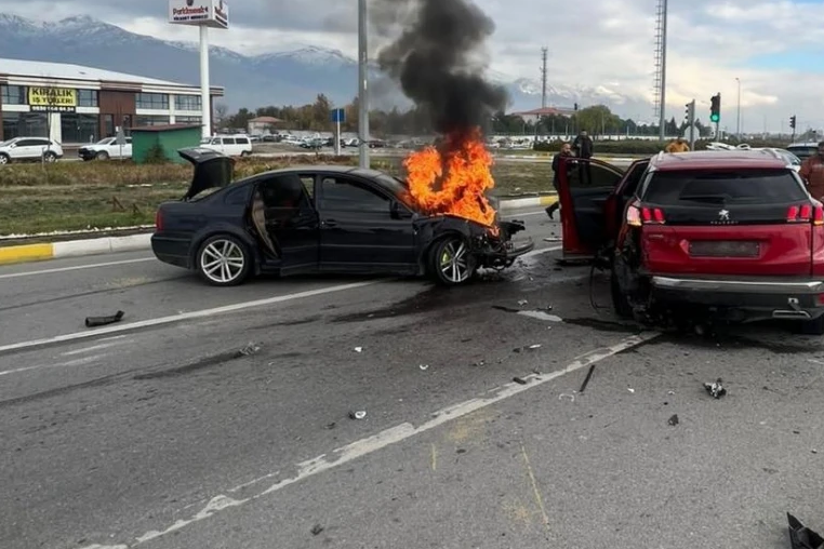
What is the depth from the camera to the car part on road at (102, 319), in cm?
627.0
